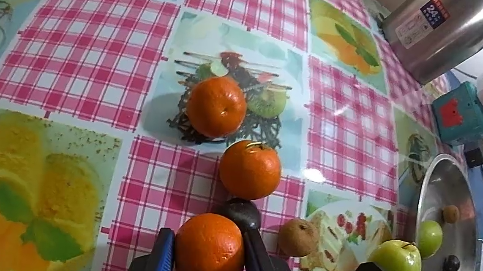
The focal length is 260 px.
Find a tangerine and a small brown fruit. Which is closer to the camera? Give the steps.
Tangerine: pixel (209, 245), depth ≈ 10.5 cm
Small brown fruit: pixel (296, 234), depth ≈ 14.5 cm
Compare the depths: 10.5 < 14.5
Answer: tangerine
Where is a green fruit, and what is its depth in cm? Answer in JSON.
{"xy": [425, 230], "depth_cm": 17.4}
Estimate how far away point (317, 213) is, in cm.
17.6
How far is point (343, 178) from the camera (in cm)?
18.9
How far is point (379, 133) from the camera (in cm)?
21.6
